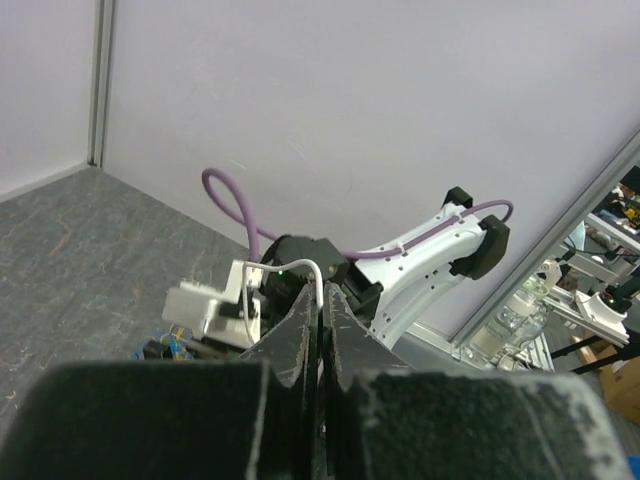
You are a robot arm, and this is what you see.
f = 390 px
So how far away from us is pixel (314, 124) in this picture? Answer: The z-distance from the camera to pixel (314, 124) is 80.6 centimetres.
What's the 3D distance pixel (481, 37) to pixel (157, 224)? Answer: The direct distance between pixel (481, 37) and pixel (157, 224) works out to 75.2 centimetres.
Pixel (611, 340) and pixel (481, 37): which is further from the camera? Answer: Seen from the camera, of pixel (611, 340) and pixel (481, 37) the further one is pixel (611, 340).
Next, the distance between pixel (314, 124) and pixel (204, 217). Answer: A straight line from pixel (314, 124) to pixel (204, 217) would be 36.9 centimetres long.
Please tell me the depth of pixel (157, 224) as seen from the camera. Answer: The distance between the lens and pixel (157, 224) is 89.0 centimetres.
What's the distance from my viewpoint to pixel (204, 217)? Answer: By my estimate, pixel (204, 217) is 96.9 centimetres from the camera.
